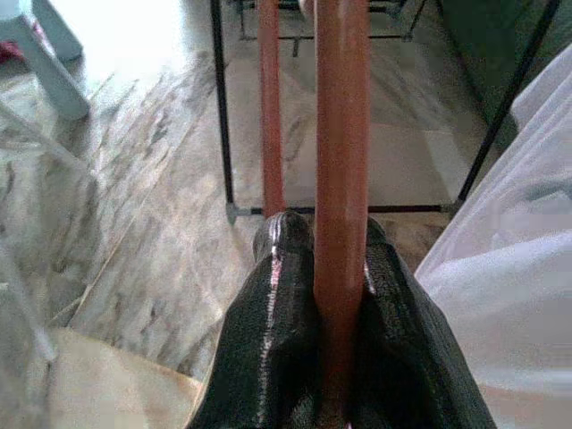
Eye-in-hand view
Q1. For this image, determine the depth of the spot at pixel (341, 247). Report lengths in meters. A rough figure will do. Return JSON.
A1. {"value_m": 0.06}

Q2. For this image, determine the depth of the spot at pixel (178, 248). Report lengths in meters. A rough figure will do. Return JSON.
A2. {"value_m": 0.84}

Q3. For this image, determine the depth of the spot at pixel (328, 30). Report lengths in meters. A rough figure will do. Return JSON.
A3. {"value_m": 0.06}

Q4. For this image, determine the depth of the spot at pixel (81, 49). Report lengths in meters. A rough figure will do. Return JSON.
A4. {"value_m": 1.10}

